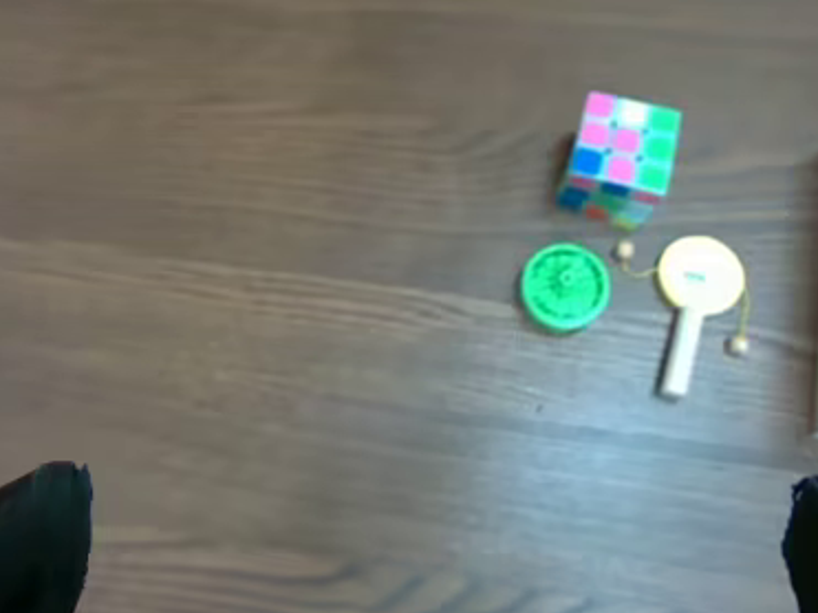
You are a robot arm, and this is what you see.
Prompt: Is the horizontal gap from the round green ridged disc to the right edge bigger than half the image width?
Response: no

Prompt: With pixel x increasing to the right, is the image centre's x minus the multicoloured puzzle cube near <614, 186>'s x-coordinate negative or positive?
Response: negative

